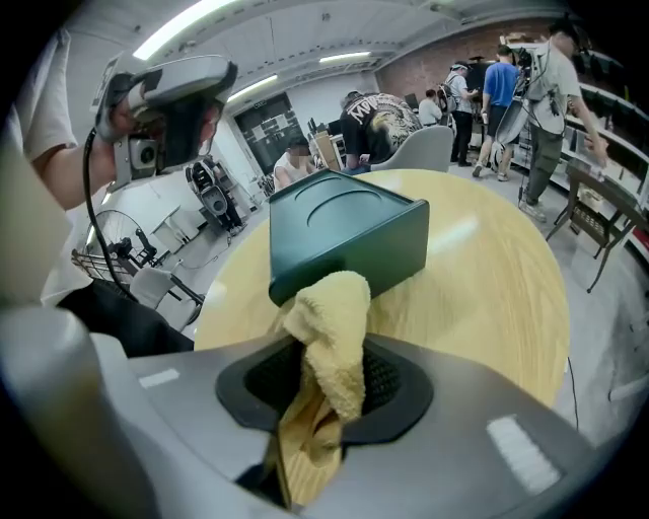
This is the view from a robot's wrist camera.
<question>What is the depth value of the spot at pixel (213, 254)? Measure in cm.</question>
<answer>239.0 cm.</answer>
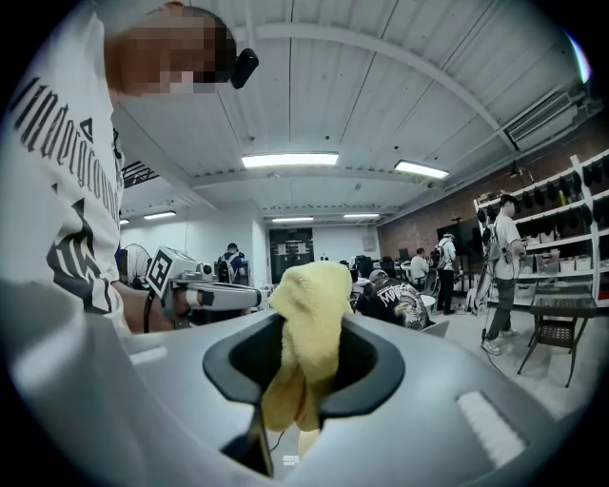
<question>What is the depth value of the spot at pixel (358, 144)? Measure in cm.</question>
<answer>195.9 cm.</answer>
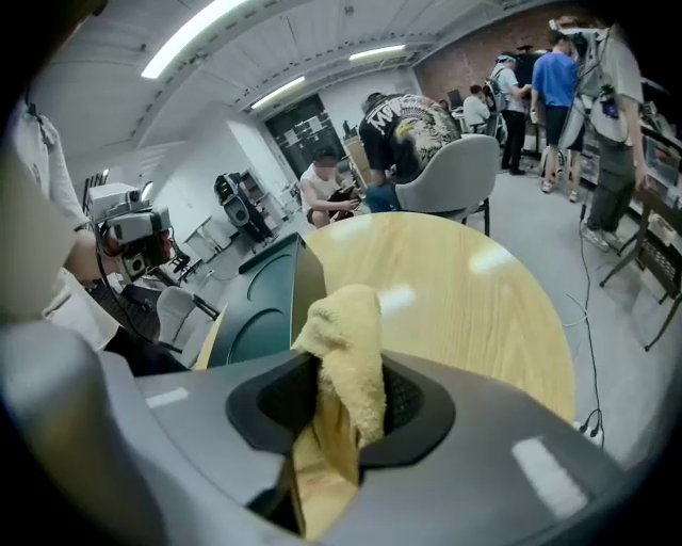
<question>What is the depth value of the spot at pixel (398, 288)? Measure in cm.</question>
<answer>20.0 cm.</answer>
